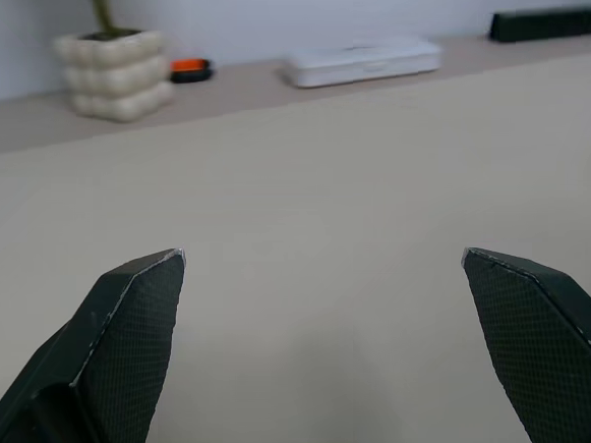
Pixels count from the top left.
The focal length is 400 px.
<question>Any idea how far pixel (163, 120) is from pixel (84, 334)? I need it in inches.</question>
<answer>15.1 inches.</answer>
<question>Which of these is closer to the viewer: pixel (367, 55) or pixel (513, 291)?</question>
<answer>Pixel (513, 291).</answer>
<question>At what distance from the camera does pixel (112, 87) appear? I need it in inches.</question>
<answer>15.4 inches.</answer>
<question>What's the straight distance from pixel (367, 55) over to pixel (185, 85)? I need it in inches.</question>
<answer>9.1 inches.</answer>
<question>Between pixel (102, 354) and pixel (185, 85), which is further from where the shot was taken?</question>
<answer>Pixel (185, 85).</answer>
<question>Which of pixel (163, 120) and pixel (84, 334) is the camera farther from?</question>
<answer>Pixel (163, 120).</answer>
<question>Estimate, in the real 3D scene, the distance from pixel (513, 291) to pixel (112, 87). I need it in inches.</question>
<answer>16.2 inches.</answer>
